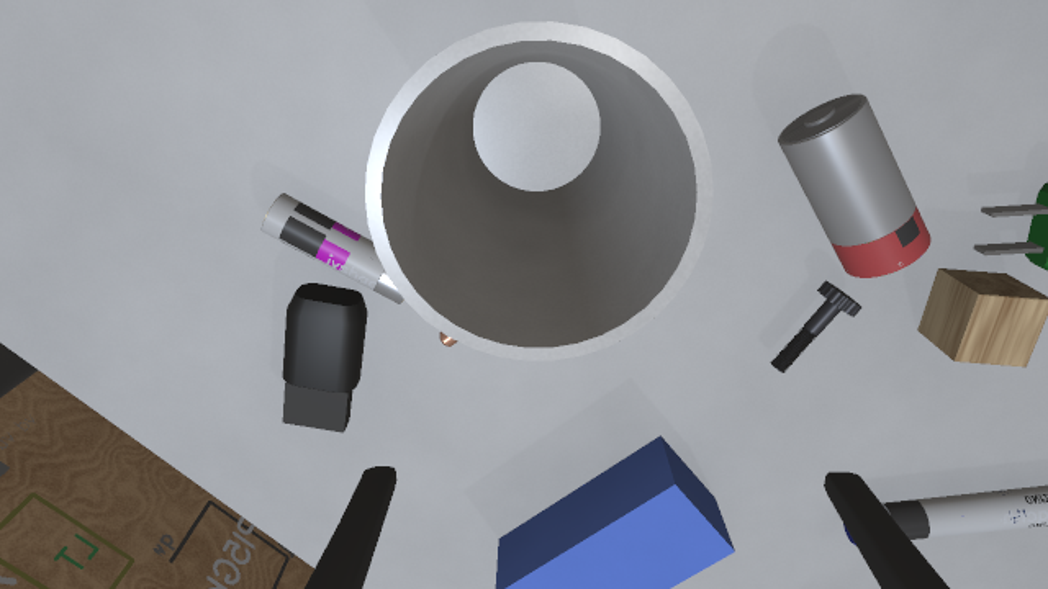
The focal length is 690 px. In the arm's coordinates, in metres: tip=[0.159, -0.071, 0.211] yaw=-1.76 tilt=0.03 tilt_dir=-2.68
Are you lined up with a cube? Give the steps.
Cube: at (983, 318)
Spot straight below the gripper: (570, 241)
Offset right in the picture: about 0.128 m
Offset up in the picture: about -0.018 m
Picture right, in the arm's axes = (cos(yaw), sin(yaw)) = (cos(-1.76), sin(-1.76)) = (-0.188, -0.982)
Picture up, in the arm's axes = (-sin(yaw), cos(yaw)) = (0.982, -0.188)
Move = offset right * picture right + offset up * picture up = 0.128 * (-0.188, -0.982) + (-0.018) * (0.982, -0.188) = (-0.042, -0.122) m
Goal = tip + move = (0.159, -0.071) + (-0.042, -0.122) = (0.117, -0.193) m
Length of the move = sqrt((-0.042)^2 + (-0.122)^2) = 0.129 m
Lined up (within 0.02 m)? 0.129 >= 0.02, so no
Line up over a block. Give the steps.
Block: at (619, 530)
Spot straight below the gripper: (570, 241)
Offset right in the picture: about 0.018 m
Offset up in the picture: about -0.097 m
Picture right, in the arm's axes = (cos(yaw), sin(yaw)) = (cos(-1.76), sin(-1.76)) = (-0.188, -0.982)
Picture up, in the arm's axes = (-sin(yaw), cos(yaw)) = (0.982, -0.188)
Move = offset right * picture right + offset up * picture up = 0.018 * (-0.188, -0.982) + (-0.097) * (0.982, -0.188) = (-0.099, 0.001) m
Goal = tip + move = (0.159, -0.071) + (-0.099, 0.001) = (0.060, -0.070) m
Length of the move = sqrt((-0.099)^2 + 0.001^2) = 0.099 m
Already lined up (within 0.02 m)? 0.099 >= 0.02, so no
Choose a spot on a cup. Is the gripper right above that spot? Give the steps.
Cup: at (539, 190)
Spot straight below the gripper: (570, 241)
Offset right in the picture: about -0.011 m
Offset up in the picture: about 0.018 m
Picture right, in the arm's axes = (cos(yaw), sin(yaw)) = (cos(-1.76), sin(-1.76)) = (-0.188, -0.982)
Picture up, in the arm's axes = (-sin(yaw), cos(yaw)) = (0.982, -0.188)
Move = offset right * picture right + offset up * picture up = -0.011 * (-0.188, -0.982) + 0.018 * (0.982, -0.188) = (0.020, 0.007) m
Goal = tip + move = (0.159, -0.071) + (0.020, 0.007) = (0.179, -0.064) m
Length of the move = sqrt(0.020^2 + 0.007^2) = 0.021 m
Lined up (within 0.02 m)? 0.021 >= 0.02, so no
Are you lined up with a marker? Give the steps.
Marker: at (970, 512)
Spot straight below the gripper: (570, 241)
Offset right in the picture: about 0.150 m
Offset up in the picture: about -0.105 m
Picture right, in the arm's axes = (cos(yaw), sin(yaw)) = (cos(-1.76), sin(-1.76)) = (-0.188, -0.982)
Picture up, in the arm's axes = (-sin(yaw), cos(yaw)) = (0.982, -0.188)
Move = offset right * picture right + offset up * picture up = 0.150 * (-0.188, -0.982) + (-0.105) * (0.982, -0.188) = (-0.131, -0.128) m
Goal = tip + move = (0.159, -0.071) + (-0.131, -0.128) = (0.028, -0.199) m
Length of the move = sqrt((-0.131)^2 + (-0.128)^2) = 0.183 m
Lined up (within 0.02 m)? 0.183 >= 0.02, so no
